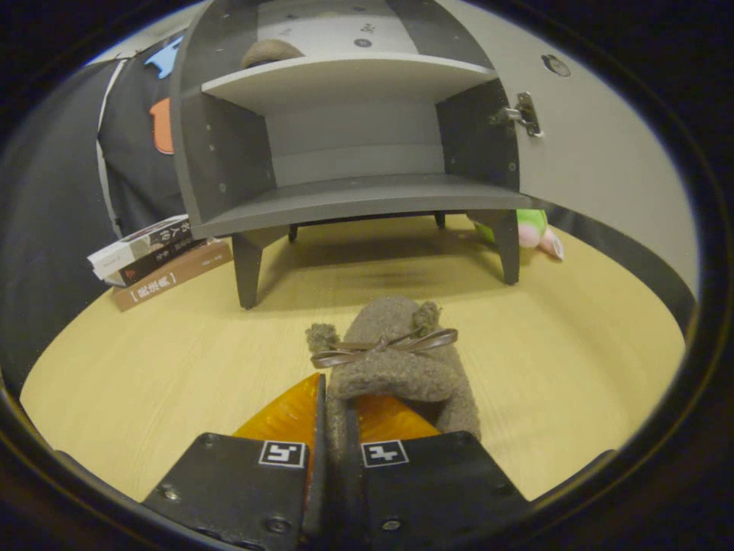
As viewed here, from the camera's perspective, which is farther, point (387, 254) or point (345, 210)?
point (387, 254)

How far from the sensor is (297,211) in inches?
7.89

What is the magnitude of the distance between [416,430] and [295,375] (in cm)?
12.4

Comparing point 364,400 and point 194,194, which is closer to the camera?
point 364,400

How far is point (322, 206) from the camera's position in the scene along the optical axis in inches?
7.89

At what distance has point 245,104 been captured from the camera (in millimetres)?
264

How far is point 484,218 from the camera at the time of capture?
275 millimetres

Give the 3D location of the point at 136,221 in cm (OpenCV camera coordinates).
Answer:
(-78.3, -23.4, 57.3)

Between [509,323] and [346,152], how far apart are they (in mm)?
420

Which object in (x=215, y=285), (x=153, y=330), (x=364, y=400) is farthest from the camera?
(x=215, y=285)

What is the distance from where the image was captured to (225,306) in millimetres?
287

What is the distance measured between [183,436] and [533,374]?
0.919ft

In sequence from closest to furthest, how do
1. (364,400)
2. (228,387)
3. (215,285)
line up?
(364,400), (228,387), (215,285)

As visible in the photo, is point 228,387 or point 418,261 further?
point 418,261

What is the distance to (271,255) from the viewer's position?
17.21 inches

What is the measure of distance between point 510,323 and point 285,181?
457 millimetres

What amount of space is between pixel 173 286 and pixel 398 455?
0.477m

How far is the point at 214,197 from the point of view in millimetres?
221

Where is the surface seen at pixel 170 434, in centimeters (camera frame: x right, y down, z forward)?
(-14.9, 14.5, 11.0)

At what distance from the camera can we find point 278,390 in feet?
0.545

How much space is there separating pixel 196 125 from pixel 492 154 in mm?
361

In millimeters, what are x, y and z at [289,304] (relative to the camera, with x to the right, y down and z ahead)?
(-90, 38, 281)

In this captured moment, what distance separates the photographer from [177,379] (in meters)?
0.169
